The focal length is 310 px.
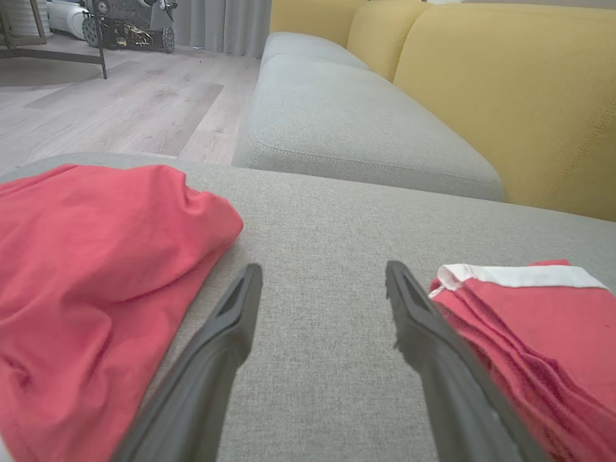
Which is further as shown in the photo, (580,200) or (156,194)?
(580,200)

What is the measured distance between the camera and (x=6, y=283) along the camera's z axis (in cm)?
14.3

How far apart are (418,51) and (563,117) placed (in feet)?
2.740

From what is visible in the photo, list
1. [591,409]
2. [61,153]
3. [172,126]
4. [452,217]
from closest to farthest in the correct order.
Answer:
[591,409] → [452,217] → [61,153] → [172,126]

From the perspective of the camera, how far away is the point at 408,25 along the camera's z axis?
1.402 m

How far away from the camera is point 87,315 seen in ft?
0.483

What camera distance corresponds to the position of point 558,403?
12.8cm

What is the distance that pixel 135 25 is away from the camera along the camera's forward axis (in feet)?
8.693

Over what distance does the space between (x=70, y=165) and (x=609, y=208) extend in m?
0.874

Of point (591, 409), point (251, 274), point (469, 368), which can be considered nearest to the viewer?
point (469, 368)

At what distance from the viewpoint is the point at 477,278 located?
0.185 m

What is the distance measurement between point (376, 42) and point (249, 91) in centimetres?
91.3

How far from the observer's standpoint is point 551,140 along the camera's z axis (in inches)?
23.42

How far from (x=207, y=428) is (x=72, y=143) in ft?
4.655

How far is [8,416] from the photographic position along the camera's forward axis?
11.1 centimetres

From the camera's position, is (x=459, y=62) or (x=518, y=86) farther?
(x=459, y=62)

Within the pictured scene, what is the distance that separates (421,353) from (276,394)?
0.363 ft

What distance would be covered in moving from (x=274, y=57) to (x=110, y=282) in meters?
1.408

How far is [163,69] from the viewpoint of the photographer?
2.289m

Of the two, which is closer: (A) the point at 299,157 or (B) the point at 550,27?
(A) the point at 299,157

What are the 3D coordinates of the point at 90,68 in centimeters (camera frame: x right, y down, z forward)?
(-135.7, -101.6, 199.8)

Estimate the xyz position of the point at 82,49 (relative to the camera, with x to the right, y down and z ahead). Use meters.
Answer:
(-1.713, -1.385, 2.429)

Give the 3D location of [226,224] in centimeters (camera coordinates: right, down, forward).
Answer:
(-5.3, -0.4, 20.9)
